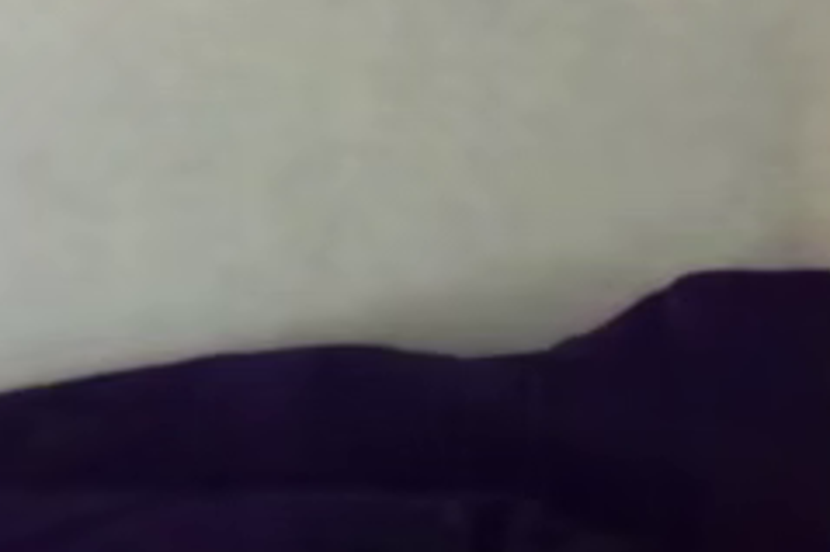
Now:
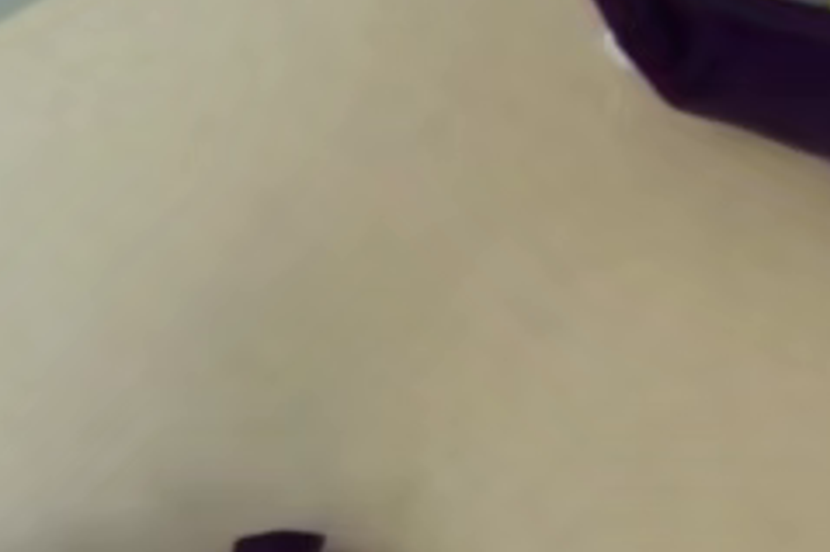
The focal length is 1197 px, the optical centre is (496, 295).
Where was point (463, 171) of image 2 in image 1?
out of view
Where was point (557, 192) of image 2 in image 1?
out of view
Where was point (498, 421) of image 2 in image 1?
[371, 135]
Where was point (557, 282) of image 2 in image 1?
out of view
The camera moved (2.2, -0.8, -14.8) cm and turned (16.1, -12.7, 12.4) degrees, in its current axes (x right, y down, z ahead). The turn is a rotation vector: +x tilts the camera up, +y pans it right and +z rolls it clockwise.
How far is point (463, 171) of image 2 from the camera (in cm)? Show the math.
In image 1: out of view, so can't triangulate
Estimated depth ≈ 36.8 cm
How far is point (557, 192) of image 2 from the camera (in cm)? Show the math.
In image 1: out of view, so can't triangulate
Estimated depth ≈ 35.3 cm
